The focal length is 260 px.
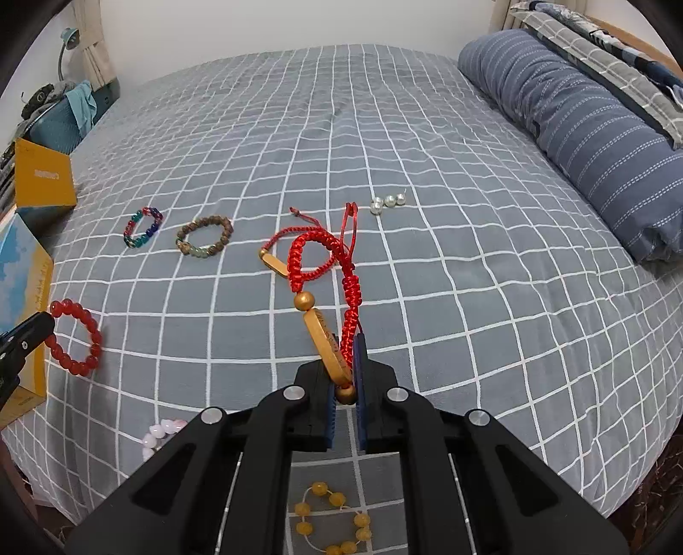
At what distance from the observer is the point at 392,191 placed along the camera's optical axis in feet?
0.922

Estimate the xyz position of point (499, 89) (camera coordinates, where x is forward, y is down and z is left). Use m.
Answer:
(0.491, -0.518, -0.415)

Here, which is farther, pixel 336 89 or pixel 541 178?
pixel 336 89

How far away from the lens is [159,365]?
6.30 inches

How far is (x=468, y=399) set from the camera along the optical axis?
0.161 metres

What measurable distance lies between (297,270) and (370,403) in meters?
0.056

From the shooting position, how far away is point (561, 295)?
0.208 m

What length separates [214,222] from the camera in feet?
0.798

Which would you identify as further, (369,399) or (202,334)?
(202,334)

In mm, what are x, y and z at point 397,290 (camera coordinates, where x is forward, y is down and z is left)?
(207, 9, -39)

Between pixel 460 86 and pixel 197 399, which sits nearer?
pixel 197 399

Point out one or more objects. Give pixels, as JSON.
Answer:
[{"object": "red cord bracelet", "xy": [329, 273]}]

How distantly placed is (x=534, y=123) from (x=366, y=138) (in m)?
0.434

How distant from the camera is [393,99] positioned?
1.650ft

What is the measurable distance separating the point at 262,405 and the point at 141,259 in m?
0.252

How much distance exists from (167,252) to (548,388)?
1.241 feet

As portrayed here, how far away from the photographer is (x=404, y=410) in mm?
68

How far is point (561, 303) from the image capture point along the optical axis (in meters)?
0.204
